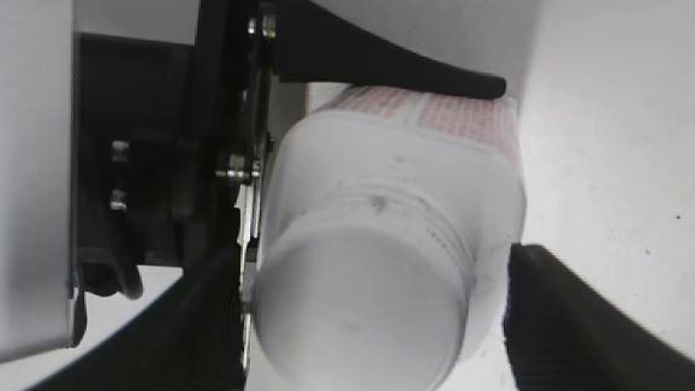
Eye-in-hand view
> Give the distance from the end effector fingertips to the cap at (360, 315). Report lengths in centimeters.
Approximately 2cm
